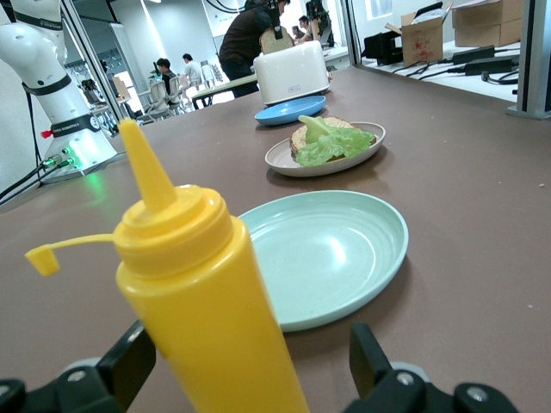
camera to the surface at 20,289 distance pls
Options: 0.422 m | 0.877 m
0.422 m

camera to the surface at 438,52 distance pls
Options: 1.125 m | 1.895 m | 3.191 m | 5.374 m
1.125 m

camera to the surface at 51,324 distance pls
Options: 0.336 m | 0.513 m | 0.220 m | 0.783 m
0.336 m

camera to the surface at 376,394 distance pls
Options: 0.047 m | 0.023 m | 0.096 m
0.096 m

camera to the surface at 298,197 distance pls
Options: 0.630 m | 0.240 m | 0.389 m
0.389 m

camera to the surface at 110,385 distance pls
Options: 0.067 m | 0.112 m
0.112 m

